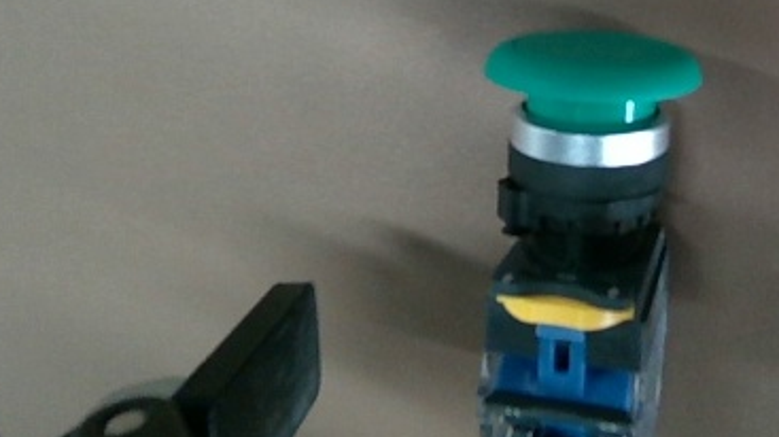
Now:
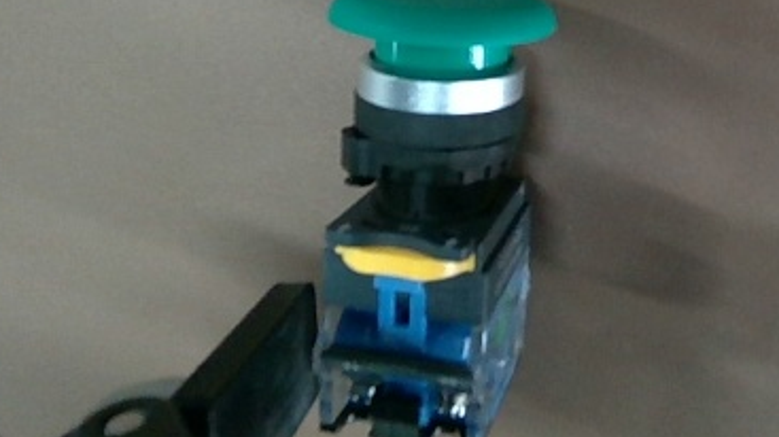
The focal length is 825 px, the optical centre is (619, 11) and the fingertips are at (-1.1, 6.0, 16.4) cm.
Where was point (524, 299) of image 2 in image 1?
[663, 341]
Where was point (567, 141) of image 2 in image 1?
[700, 184]
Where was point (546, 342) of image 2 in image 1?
[681, 381]
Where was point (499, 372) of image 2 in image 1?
[649, 415]
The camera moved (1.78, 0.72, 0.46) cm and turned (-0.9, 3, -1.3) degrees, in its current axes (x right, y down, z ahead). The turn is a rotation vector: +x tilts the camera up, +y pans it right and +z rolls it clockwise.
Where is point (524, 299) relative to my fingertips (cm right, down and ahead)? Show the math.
Same point in image 1: (663, 341)
Lens distortion: small
With the camera's turn undone = (663, 341) rotated by (0.9, -3, 1.3) degrees = (612, 326)
Disparity in x = 612 − 524 = 88 px
Pixels from centre = 612 − 619 = -7 px
Depth = (focal length × move right − pixels from centre × move ahead) ÷ disparity = (825 × 1.78 − (-7) × 0.46) ÷ 88 = (1468.5 − (-3.22)) ÷ 88 = 1471.72 ÷ 88 = 16.7 cm
Right of the camera = (x − centre x) × depth ÷ focal length = (524 − 619) × 16.7 ÷ 825 = -1.9 cm
Down from the camera = (y − centre y) × depth ÷ focal length = (299 − 11) × 16.7 ÷ 825 = 5.8 cm
Offset = (right, down, depth) − fingertips = (-1.9, 5.8, 16.7) − (-1.1, 6.0, 16.4) = (-0.8, -0.2, 0.3) cm
Between the fingers? yes
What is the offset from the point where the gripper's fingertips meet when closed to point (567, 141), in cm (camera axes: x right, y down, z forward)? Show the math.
Same point in image 1: (700, 184)
Lens distortion: small
With the camera's turn undone = (700, 184) rotated by (0.9, -3, 1.3) degrees = (653, 171)
Disparity in x = 653 − 567 = 86 px
Pixels from centre = 653 − 619 = 34 px
Depth = (focal length × move right − pixels from centre × move ahead) ÷ disparity = (825 × 1.78 − 34 × 0.46) ÷ 86 = (1468.5 − 15.64) ÷ 86 = 1452.86 ÷ 86 = 16.9 cm
Right of the camera = (x − centre x) × depth ÷ focal length = (567 − 619) × 16.9 ÷ 825 = -1.1 cm
Down from the camera = (y − centre y) × depth ÷ focal length = (141 − 11) × 16.9 ÷ 825 = 2.7 cm
Offset = (right, down, depth) − fingertips = (-1.1, 2.7, 16.9) − (-1.1, 6.0, 16.4) = (0.0, -3.3, 0.5) cm
Between the fingers? no
